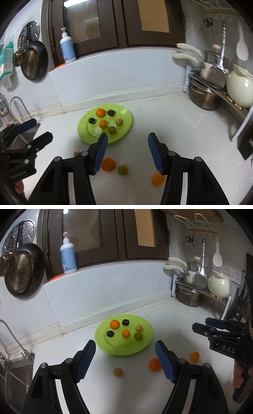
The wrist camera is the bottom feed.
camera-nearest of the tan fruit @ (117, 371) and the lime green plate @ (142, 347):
The tan fruit
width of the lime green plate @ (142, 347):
8.4 in
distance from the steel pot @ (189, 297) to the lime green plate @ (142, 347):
17.0 in
